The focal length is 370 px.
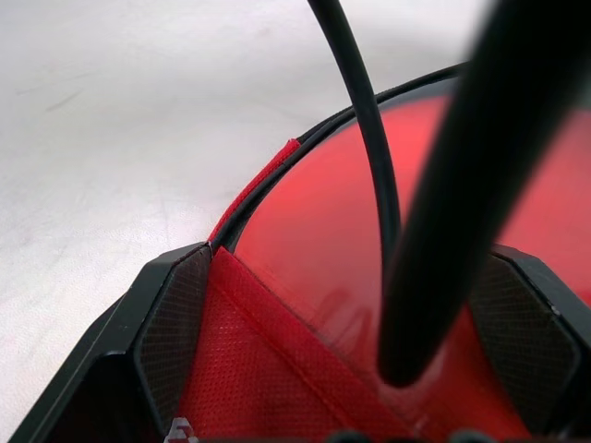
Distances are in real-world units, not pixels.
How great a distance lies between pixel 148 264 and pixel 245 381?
0.114ft

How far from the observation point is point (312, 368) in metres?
0.081

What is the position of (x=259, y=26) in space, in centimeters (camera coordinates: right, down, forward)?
(-1.9, -12.1, 22.4)

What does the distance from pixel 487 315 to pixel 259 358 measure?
5.4cm

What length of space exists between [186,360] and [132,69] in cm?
18.2

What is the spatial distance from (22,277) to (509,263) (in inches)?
5.74

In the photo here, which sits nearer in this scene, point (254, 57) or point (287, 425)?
point (287, 425)

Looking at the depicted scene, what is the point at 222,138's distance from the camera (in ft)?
0.534

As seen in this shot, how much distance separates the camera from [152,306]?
0.220ft

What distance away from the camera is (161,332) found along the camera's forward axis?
0.068 metres

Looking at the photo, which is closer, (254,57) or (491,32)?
(491,32)

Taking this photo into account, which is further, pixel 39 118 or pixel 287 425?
pixel 39 118

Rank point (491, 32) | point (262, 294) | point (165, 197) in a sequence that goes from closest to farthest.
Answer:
point (491, 32)
point (262, 294)
point (165, 197)

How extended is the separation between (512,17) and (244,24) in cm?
19.9

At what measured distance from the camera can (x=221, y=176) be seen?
14.8 centimetres

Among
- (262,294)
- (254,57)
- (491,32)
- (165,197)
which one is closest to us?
(491,32)

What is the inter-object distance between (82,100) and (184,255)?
14.9cm

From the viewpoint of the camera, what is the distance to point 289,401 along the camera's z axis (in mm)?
80

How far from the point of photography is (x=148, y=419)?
64mm

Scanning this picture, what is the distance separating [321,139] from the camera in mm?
120

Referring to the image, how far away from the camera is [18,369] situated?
0.103 metres

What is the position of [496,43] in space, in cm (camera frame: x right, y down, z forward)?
(3.7, -3.2, 6.5)

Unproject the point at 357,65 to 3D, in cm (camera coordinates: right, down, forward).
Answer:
(1.7, -3.9, 9.0)
